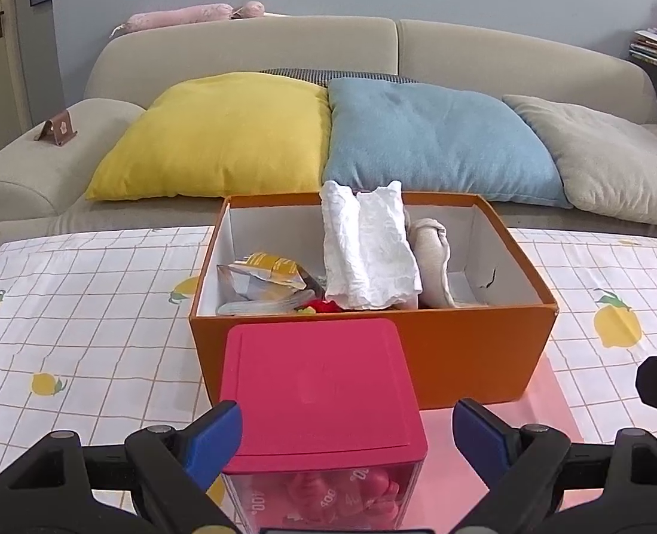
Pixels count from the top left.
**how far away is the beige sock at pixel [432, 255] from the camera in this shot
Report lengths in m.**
0.420 meters

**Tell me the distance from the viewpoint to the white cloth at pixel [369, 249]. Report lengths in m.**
0.401 meters

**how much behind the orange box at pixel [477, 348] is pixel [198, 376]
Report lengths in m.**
0.077 meters

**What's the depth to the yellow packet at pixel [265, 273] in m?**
0.421 meters

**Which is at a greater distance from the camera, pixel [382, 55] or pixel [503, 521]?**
pixel [382, 55]

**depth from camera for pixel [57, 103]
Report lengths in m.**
2.283 meters

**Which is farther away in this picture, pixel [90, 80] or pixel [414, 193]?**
pixel [90, 80]

